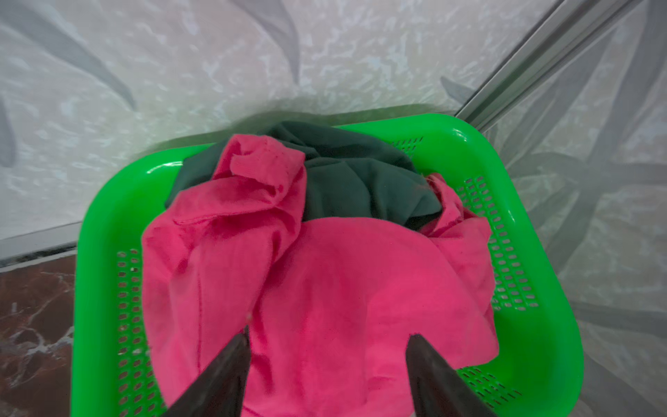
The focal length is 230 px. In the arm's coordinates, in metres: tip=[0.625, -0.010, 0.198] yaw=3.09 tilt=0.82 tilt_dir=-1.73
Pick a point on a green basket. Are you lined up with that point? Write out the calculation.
Green basket: at (529, 383)
Spot straight below the gripper: (316, 333)
Gap right in the picture: about 0.192 m
Gap up in the picture: about -0.048 m
Picture right, in the arm's axes = (cos(yaw), sin(yaw)) = (cos(3.09), sin(3.09)) = (-0.999, 0.052)
Picture up, in the arm's axes = (-sin(yaw), cos(yaw)) = (-0.052, -0.999)
Move = gap right * picture right + gap up * picture up = 0.192 * (-0.999, 0.052) + (-0.048) * (-0.052, -0.999) = (-0.189, 0.058) m
New position = tip + move = (0.625, -0.010) + (-0.189, 0.058) = (0.436, 0.048) m
Distance to move = sqrt((-0.189)^2 + 0.058^2) = 0.198 m
Lined up (within 0.02 m)? 0.198 >= 0.02, so no
